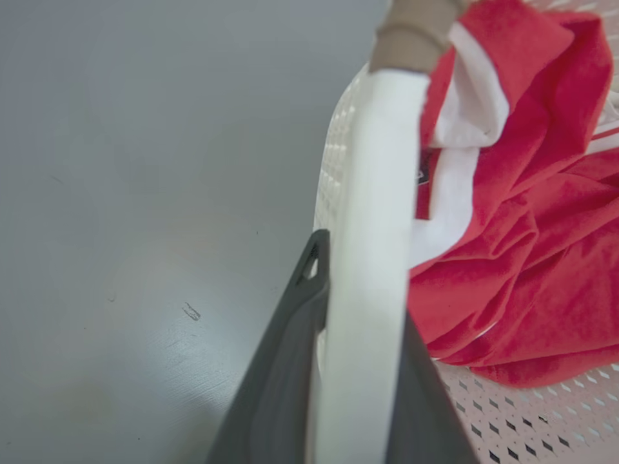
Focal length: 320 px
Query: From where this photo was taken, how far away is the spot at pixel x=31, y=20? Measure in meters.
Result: Estimated at 0.299m.
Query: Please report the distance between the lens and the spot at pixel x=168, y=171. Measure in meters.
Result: 0.329m or so.
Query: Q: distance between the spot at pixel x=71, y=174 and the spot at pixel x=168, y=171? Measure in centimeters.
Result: I'd say 9.7cm.
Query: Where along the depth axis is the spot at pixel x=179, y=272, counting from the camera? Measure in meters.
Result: Maybe 0.318m.
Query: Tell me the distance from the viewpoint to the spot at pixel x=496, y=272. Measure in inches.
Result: Roughly 5.5in from the viewpoint.
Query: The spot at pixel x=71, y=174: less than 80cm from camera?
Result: yes
